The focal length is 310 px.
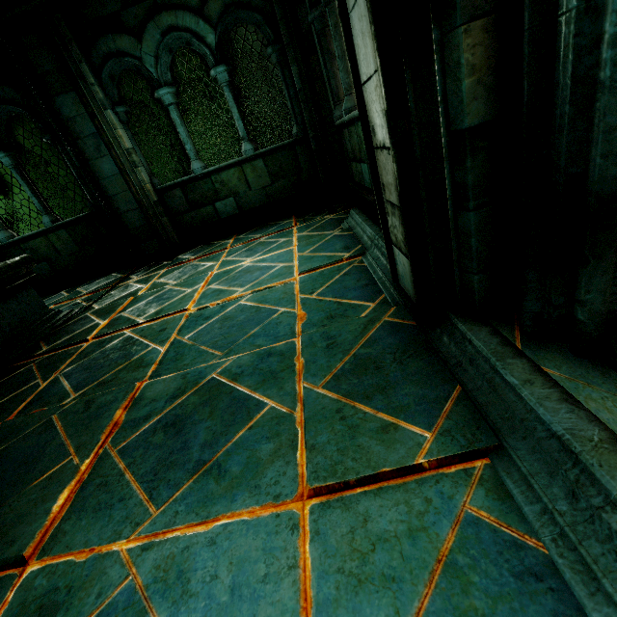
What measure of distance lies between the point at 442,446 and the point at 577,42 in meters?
1.20

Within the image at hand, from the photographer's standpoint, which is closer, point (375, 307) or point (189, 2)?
point (375, 307)

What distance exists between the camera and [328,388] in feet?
4.97

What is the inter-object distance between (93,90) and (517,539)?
6.68m

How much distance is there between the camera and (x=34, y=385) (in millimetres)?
2719

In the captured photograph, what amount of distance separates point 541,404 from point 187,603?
49.6 inches

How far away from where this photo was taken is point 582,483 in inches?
32.0

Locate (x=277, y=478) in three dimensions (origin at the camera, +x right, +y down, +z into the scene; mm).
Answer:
(-123, 671, 1216)

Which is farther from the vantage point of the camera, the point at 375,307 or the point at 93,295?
the point at 93,295

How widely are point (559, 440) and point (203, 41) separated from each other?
20.2 ft

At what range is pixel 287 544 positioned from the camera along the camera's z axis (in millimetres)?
1002

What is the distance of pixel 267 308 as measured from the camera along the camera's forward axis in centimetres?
265

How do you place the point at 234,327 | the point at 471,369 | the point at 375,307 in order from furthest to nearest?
the point at 234,327 > the point at 375,307 > the point at 471,369

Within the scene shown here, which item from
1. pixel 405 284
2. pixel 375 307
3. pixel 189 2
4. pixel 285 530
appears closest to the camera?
pixel 285 530

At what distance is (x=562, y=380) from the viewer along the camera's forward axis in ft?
3.37

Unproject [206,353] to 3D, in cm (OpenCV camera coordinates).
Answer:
(-76, 34, 231)

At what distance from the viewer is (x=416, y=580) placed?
83 centimetres

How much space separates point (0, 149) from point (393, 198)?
685 cm

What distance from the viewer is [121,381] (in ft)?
7.51

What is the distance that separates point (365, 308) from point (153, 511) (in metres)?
1.57

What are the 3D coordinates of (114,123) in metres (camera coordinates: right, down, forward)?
(-3.07, -2.92, 4.88)

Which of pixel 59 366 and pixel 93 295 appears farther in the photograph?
pixel 93 295

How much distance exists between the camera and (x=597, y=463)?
0.79 metres
